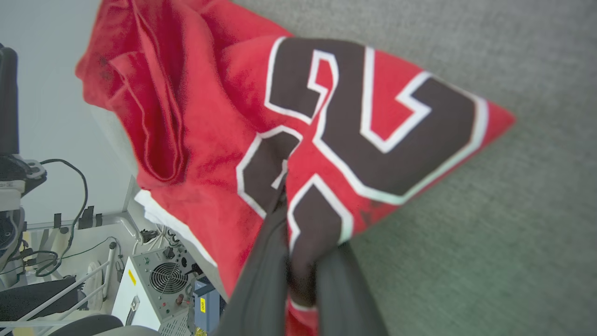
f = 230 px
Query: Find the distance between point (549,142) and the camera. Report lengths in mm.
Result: 69 millimetres, roughly.
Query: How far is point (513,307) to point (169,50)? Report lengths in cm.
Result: Looks like 19.9 centimetres.
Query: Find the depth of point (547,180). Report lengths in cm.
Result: Roughly 6.9 centimetres.
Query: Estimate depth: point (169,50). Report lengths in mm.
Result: I'd estimate 133 millimetres.
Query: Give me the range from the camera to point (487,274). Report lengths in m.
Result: 0.079 metres or so.
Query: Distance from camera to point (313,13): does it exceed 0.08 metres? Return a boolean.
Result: true
